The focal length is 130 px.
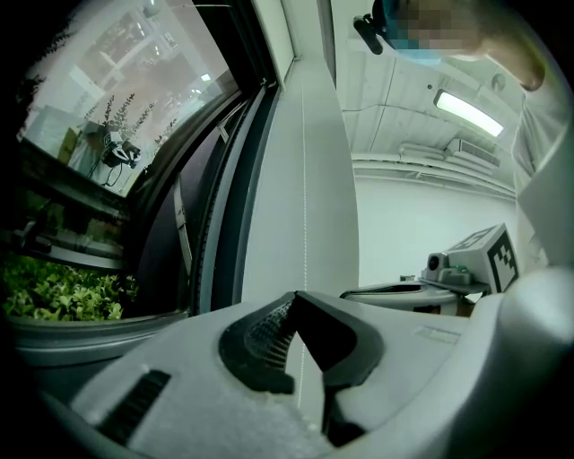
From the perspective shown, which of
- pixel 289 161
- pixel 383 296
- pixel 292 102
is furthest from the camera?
pixel 292 102

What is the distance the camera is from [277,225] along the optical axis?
0.909 ft

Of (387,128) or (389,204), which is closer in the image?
(387,128)

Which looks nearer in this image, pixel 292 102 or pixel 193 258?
pixel 193 258

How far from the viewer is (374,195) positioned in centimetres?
166.3

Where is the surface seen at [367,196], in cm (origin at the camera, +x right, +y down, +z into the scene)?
(107.0, -43.8, 168.1)

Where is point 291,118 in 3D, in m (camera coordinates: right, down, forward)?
(0.009, -0.351, 0.362)

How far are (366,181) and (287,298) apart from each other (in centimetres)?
209.8

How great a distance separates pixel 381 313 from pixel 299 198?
0.827ft

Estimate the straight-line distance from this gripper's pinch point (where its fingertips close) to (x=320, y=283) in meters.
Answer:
0.140

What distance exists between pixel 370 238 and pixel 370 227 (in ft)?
0.461

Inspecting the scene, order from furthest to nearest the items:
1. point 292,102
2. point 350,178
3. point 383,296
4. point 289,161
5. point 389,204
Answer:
point 389,204 > point 292,102 > point 289,161 > point 350,178 > point 383,296

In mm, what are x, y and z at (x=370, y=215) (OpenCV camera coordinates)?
(1072, -172, 1617)

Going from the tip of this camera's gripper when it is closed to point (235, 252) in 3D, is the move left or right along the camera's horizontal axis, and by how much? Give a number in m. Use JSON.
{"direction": "left", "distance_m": 0.111}

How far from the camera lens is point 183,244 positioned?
247mm

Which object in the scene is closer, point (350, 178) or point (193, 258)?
point (193, 258)

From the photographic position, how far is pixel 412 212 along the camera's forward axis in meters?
1.495

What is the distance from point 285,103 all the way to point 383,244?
5.803ft

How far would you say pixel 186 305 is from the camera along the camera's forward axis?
191mm

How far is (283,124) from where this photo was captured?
1.185 feet

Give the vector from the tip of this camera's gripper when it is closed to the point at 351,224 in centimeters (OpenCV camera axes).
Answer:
(11.1, -6.1, 13.7)

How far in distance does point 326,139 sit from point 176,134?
0.490 meters

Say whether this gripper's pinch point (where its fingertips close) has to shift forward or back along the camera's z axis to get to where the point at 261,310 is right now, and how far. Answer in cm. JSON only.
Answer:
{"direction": "back", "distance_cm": 3.2}

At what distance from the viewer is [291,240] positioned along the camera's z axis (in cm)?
26.0

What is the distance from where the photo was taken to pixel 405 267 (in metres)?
1.369

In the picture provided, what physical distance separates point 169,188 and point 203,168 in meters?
0.120

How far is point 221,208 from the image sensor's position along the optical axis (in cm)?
24.7
